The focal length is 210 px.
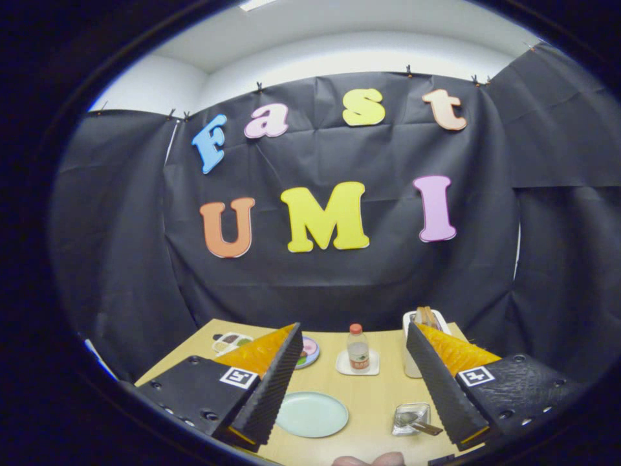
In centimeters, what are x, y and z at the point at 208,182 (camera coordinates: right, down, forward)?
(-56.1, -30.4, 99.0)

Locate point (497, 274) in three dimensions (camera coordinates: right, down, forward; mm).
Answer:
(819, 219, 629)

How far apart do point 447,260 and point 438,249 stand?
72 mm

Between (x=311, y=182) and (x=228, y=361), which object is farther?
(x=311, y=182)

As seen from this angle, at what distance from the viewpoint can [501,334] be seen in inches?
22.72

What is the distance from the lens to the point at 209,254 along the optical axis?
100.1 centimetres

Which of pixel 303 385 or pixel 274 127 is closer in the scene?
pixel 303 385

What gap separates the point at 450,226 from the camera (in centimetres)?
70.9

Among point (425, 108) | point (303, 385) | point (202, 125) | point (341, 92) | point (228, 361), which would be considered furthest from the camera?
point (202, 125)

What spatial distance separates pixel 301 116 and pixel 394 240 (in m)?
0.772

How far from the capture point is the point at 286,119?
2.797 ft

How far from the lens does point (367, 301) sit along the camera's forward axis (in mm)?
826

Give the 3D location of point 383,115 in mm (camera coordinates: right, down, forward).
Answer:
(289, -603, 740)

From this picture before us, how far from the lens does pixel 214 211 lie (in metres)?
0.986

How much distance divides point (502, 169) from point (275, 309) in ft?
4.254

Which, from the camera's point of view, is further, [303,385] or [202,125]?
[202,125]

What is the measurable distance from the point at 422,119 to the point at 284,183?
0.704m

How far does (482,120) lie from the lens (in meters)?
0.568

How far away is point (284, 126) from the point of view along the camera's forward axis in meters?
0.857

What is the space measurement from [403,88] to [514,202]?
81.1cm

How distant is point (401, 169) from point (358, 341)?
2.421 feet

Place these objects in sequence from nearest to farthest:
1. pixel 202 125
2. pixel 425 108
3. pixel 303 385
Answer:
pixel 303 385
pixel 425 108
pixel 202 125

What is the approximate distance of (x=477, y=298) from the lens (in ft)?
2.215
